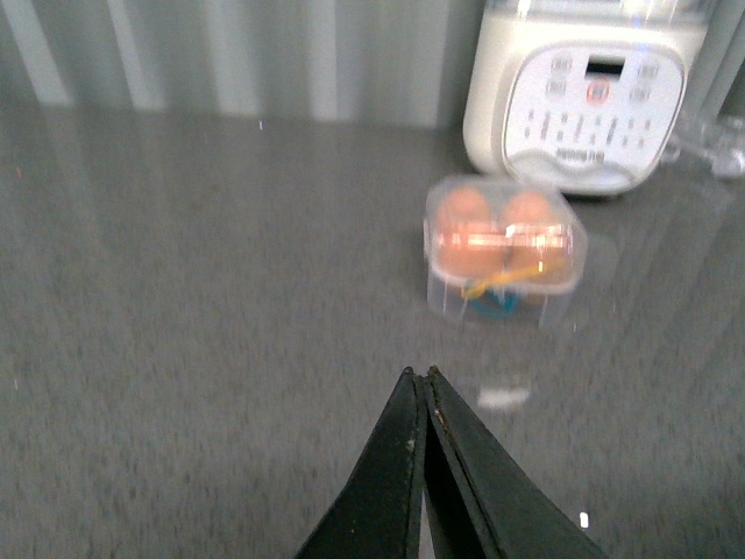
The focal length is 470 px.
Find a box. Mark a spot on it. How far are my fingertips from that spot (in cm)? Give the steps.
Where the fingertips would meet: at (412, 385), depth ~ 10.2 cm
Box: at (504, 249), depth ~ 29.0 cm
Ahead = object depth - fingertip depth = 29.0 - 10.2 = 18.8 cm
Right of the fingertips ~ 7.4 cm
Down from the fingertips ~ -4.5 cm
Distance = sqrt(ahead**2 + right**2 + down**2) = sqrt(18.8**2 + 7.4**2 + (-4.5)**2) = 20.7 cm
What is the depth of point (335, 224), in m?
0.418
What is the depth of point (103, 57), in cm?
69.3
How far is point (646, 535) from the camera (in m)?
0.193
